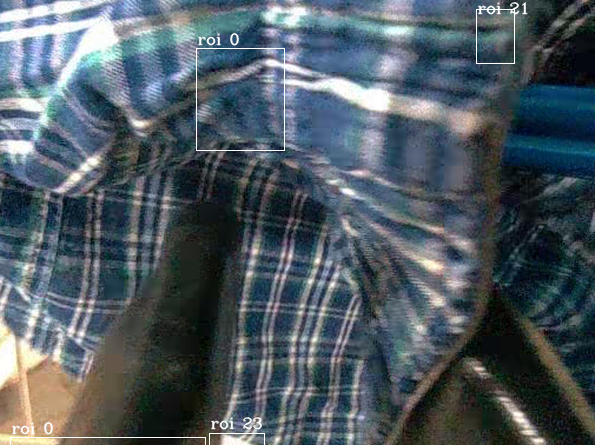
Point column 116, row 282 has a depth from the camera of 4.4 inches.
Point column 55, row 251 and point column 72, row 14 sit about 2.4 inches from each other.
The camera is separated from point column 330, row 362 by 5.6 inches.
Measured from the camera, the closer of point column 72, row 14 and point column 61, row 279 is point column 72, row 14.
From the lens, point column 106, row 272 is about 4.4 inches away.
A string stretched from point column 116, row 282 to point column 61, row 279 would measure 0.5 inches.
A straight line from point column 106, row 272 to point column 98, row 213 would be 0.6 inches long.
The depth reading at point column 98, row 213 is 4.3 inches.
